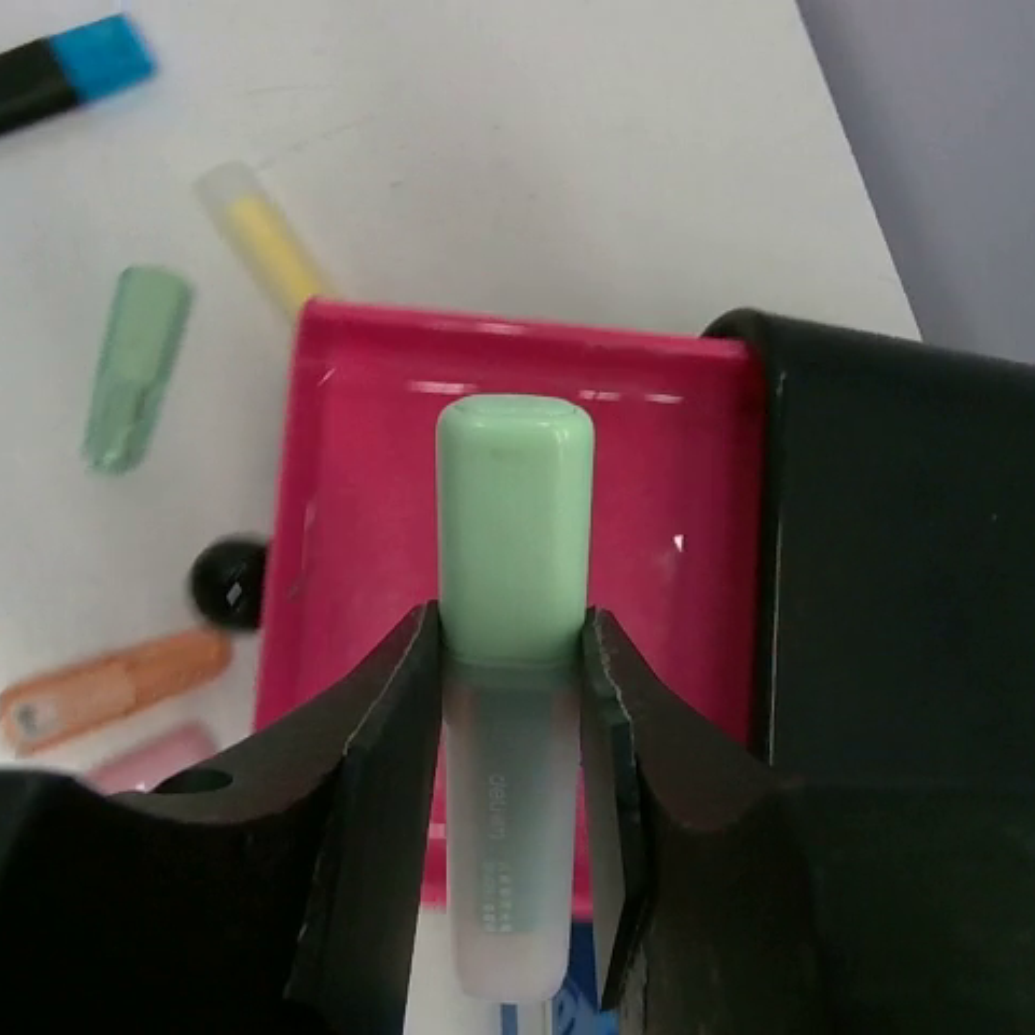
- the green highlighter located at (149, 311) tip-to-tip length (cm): 8.7
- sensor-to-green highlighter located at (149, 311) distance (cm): 34.7
